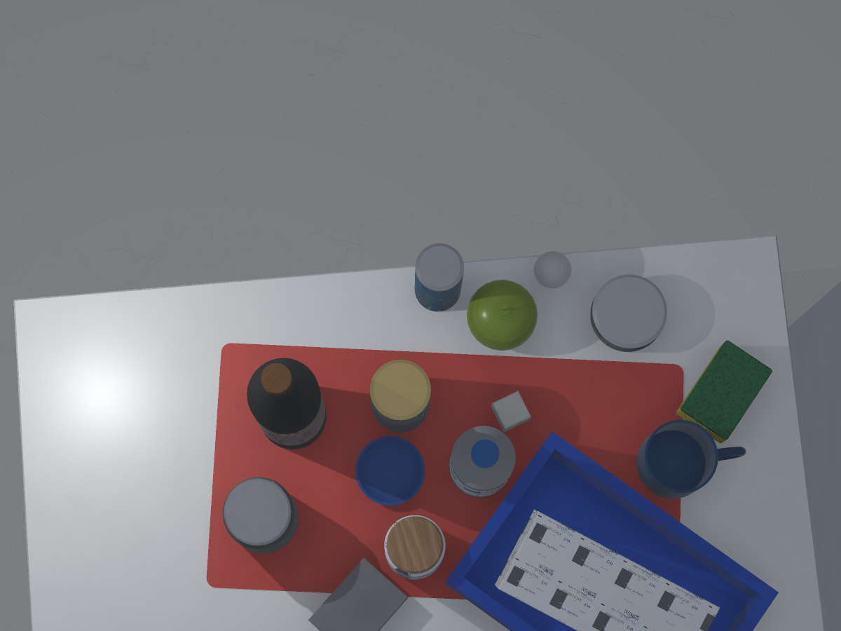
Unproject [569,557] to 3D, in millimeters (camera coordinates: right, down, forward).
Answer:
(159, 259, 2109)

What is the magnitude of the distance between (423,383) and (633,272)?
310mm

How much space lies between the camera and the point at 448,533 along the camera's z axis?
7.287 ft

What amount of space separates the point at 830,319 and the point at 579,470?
723 mm

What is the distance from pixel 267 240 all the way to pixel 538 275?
1063mm

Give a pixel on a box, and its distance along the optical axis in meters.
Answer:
(595,585), 2.109 meters

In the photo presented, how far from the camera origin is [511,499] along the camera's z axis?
215.3 cm

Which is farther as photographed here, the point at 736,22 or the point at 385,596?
the point at 736,22

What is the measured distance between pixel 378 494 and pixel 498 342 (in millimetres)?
218

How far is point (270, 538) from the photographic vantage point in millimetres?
2109

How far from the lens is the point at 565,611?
82.93 inches

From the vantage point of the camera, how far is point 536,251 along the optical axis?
127.21 inches

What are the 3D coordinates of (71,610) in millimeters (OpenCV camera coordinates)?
(-390, 329, 2204)

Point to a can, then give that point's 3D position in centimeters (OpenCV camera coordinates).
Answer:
(628, 313), at (23.6, -0.3, 223.2)

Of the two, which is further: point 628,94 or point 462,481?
point 628,94

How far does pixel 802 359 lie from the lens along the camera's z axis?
9.749 ft

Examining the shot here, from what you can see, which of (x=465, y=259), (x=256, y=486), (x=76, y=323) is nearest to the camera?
(x=256, y=486)

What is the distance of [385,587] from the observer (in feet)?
7.163

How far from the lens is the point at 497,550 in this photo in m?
2.215
